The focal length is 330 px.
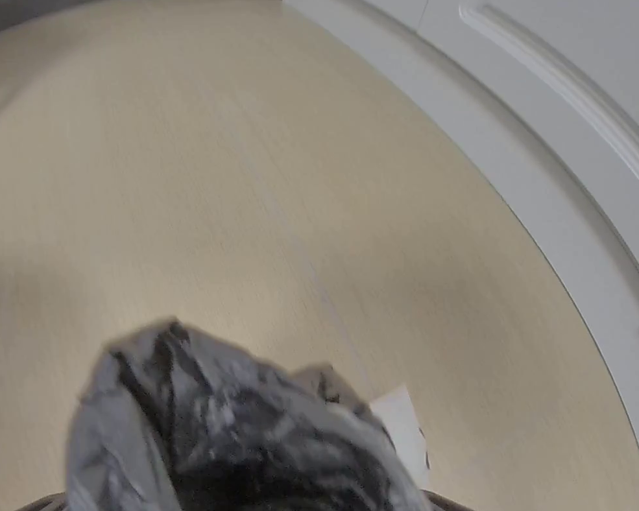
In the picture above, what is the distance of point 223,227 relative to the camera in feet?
0.882

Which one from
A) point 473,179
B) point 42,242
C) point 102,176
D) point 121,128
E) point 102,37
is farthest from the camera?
point 102,37

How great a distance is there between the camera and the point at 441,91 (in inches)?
16.39

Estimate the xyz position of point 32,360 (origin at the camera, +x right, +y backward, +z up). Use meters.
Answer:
(-0.196, -0.168, -0.065)

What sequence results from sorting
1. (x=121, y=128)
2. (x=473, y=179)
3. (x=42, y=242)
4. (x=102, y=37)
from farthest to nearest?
(x=102, y=37), (x=473, y=179), (x=121, y=128), (x=42, y=242)

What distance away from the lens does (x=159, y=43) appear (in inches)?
18.07

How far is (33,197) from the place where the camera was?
0.247 m

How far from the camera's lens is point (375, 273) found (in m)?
0.277

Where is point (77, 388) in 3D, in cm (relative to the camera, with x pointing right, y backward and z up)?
(-15.9, -17.2, -8.4)

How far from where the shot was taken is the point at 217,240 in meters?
0.260

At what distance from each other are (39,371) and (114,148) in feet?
0.770

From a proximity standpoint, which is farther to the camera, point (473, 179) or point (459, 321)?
point (473, 179)

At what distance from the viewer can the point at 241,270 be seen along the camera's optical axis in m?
0.249

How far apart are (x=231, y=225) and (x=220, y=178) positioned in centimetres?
5.7

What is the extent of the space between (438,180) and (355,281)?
0.178m

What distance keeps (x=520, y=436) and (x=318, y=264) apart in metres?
0.210

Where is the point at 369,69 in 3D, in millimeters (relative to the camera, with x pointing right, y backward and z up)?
(84, -502, 280)

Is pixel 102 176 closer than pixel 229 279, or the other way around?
pixel 229 279

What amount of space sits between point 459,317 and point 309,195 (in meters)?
0.165

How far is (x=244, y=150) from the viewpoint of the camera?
330 mm

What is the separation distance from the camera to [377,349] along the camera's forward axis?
238 mm

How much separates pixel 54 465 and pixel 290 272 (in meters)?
0.215
